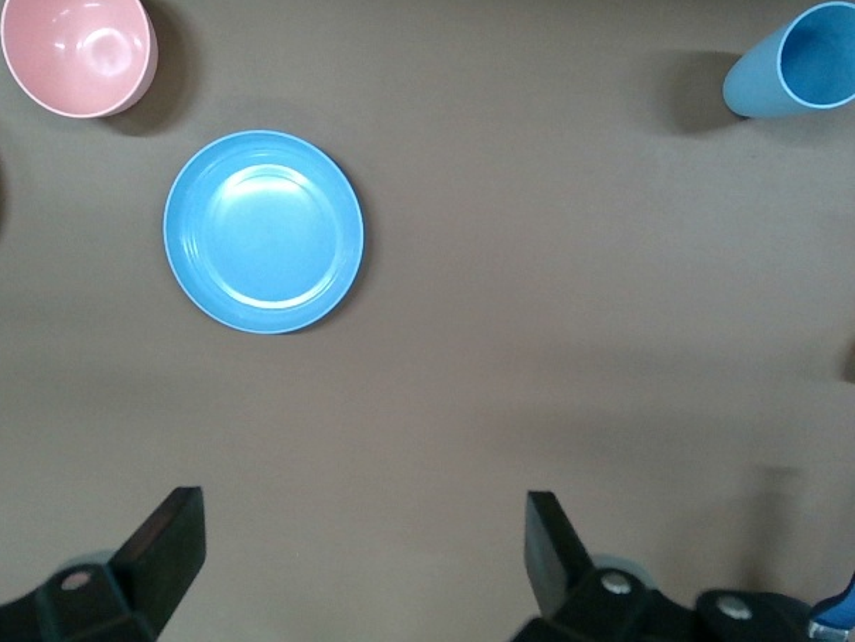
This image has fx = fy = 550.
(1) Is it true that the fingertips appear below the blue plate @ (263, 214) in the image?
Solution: yes
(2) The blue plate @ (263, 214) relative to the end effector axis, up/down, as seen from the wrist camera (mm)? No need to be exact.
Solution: up: 105 millimetres
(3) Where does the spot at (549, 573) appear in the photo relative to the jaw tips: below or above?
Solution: below
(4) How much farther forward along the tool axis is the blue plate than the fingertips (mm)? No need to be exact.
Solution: 398 millimetres
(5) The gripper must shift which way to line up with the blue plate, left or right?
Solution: left
